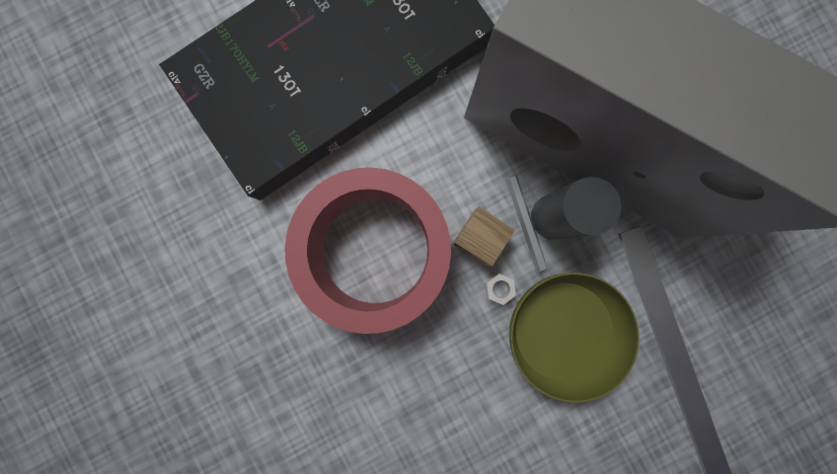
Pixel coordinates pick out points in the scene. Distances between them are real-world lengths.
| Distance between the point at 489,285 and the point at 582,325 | 2.9 in |
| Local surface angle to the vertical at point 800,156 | 90 deg |
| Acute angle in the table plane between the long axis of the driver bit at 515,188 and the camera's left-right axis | 72 deg |
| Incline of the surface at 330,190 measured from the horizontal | 0 deg |
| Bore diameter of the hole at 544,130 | 1.9 in |
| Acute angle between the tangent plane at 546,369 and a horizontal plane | 1 deg |
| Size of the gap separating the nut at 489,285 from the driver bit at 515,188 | 0.7 in |
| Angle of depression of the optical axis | 88 deg |
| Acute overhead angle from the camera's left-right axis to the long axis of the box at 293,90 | 35 deg |
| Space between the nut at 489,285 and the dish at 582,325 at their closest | 0.2 in |
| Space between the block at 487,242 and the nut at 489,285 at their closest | 0.4 in |
